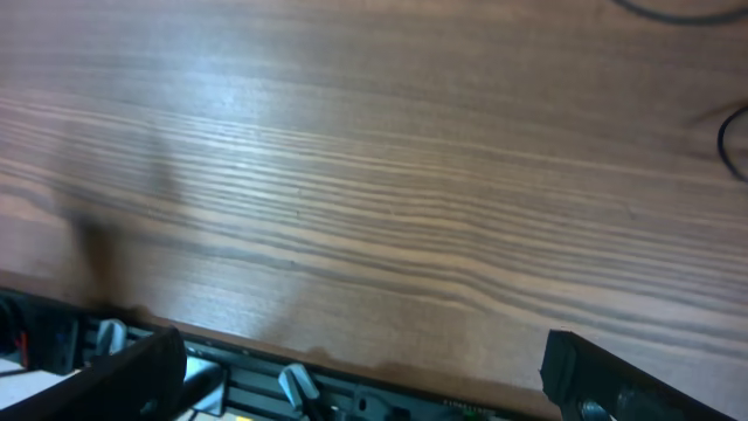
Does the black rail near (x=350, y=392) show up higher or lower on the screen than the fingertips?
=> lower
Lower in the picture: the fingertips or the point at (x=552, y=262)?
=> the fingertips
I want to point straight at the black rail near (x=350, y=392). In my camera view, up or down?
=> down
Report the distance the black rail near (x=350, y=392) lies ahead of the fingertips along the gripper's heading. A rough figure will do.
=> 17 centimeters
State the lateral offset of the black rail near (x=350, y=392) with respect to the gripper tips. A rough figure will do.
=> 2 centimeters to the left
